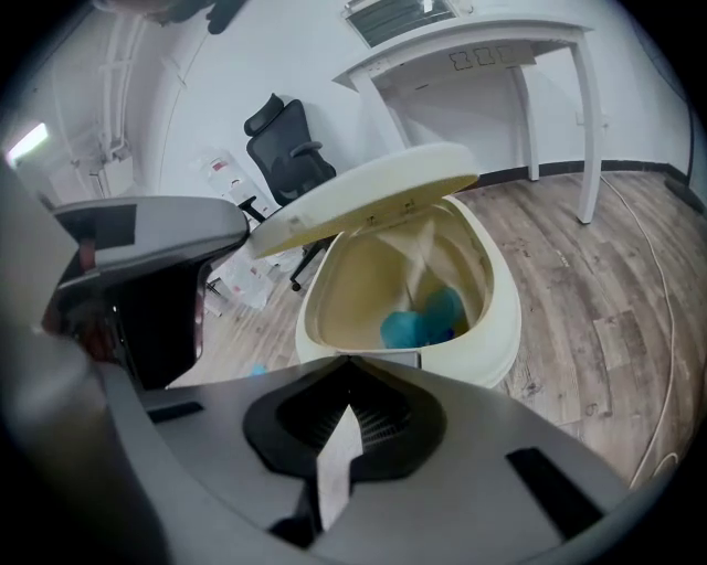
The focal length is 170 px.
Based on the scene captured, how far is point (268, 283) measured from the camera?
1312 millimetres

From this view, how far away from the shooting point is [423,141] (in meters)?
0.765

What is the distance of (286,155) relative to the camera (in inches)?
34.13

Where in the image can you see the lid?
[365,200]

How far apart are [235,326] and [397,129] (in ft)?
6.128

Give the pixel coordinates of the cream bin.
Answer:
(486, 343)

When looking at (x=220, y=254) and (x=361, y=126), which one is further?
(x=361, y=126)

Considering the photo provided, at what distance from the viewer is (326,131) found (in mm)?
864

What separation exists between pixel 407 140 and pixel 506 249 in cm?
79.6

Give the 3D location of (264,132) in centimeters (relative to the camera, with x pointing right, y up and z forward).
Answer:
(-59.9, 95.9, 82.9)

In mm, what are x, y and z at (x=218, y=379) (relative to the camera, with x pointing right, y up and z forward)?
(-970, -751, 870)

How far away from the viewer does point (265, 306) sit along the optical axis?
1.164 metres

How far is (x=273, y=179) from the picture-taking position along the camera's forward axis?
975 millimetres

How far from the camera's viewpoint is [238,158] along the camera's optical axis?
1.098m

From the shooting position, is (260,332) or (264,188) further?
(264,188)

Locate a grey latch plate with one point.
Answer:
[387, 359]

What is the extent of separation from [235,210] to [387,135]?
110.6 centimetres

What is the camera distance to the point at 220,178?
106.6 centimetres

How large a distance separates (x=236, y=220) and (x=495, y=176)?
128.8 centimetres

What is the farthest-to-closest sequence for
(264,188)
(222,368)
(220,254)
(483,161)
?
(264,188) → (222,368) → (483,161) → (220,254)
